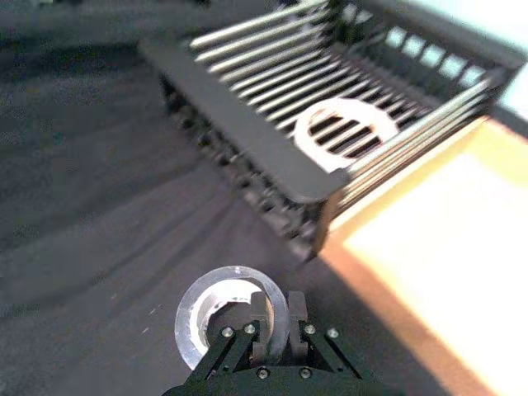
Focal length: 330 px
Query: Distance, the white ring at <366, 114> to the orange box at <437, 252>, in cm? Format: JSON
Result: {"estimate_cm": 15.0}
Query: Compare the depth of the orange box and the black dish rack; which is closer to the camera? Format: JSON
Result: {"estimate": "orange box"}
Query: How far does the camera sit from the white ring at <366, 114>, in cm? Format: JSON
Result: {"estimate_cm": 32.4}
